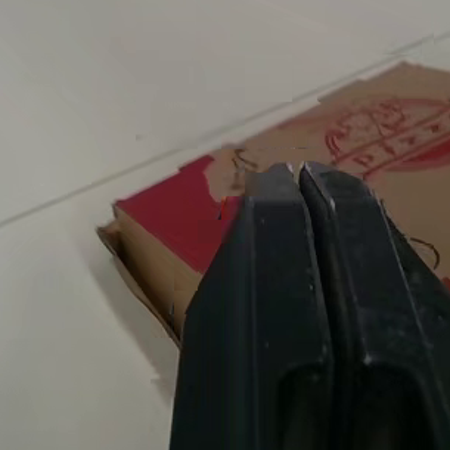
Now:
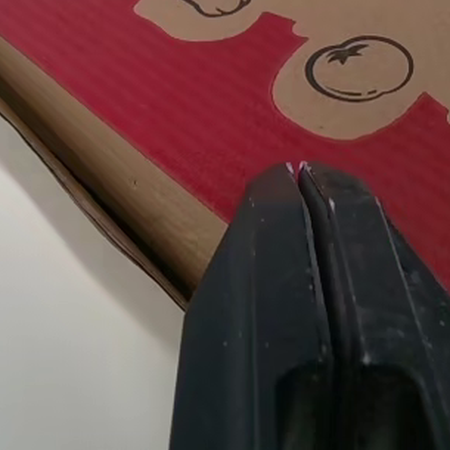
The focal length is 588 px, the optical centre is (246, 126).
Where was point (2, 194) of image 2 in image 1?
[132, 356]
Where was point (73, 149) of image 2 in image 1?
hidden
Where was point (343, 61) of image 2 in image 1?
hidden
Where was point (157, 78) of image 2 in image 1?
hidden
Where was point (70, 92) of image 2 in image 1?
hidden
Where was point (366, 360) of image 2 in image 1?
on the gripper
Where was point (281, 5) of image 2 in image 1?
hidden
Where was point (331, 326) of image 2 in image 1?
on the gripper
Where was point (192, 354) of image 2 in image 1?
on the gripper
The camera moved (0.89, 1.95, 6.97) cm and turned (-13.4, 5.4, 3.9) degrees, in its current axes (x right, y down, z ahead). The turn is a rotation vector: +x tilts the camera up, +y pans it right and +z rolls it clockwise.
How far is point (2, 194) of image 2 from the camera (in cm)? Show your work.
Same point in image 1: (132, 356)
Lens distortion: small
With the camera's turn undone = (132, 356) rotated by (13.4, -5.4, -3.9) degrees = (93, 220)
Shift in x = 93 - 2 = 91 px
Pixels from centre = 93 - 246 = -153 px
Depth = (focal length × move right - pixels from centre × move ahead) / shift = (588 × 0.89 - (-153) × 6.97) / 91 = (523.32 - (-1066.41)) / 91 = 1589.73 / 91 = 17.5 cm
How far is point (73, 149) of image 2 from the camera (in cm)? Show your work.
Same point in image 1: hidden, so can't triangulate
Depth ≈ 14.9 cm
